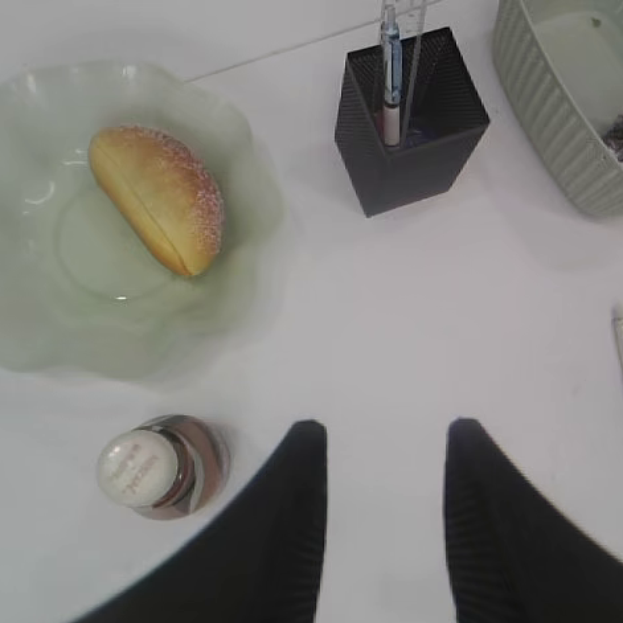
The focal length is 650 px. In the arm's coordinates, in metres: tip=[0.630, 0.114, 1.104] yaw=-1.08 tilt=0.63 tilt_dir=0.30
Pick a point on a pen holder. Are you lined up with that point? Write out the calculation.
Pen holder: pixel (449, 119)
Spot straight below the gripper: (311, 461)
Error right in the image ≈ 0.088 m
Error up in the image ≈ 0.235 m
Image right, in the arm's axes = (cos(yaw), sin(yaw)) = (cos(-1.08), sin(-1.08)) = (0.471, -0.882)
Image up, in the arm's axes = (-sin(yaw), cos(yaw)) = (0.882, 0.471)
Move = error right · image right + error up · image up = 0.088 · (0.471, -0.882) + 0.235 · (0.882, 0.471) = (0.249, 0.033) m
New position = tip + move = (0.630, 0.114) + (0.249, 0.033) = (0.879, 0.147) m
Length of the move = √(0.249² + 0.033²) = 0.251 m
Lined up (within 0.02 m)? 0.251 ≥ 0.02, so no
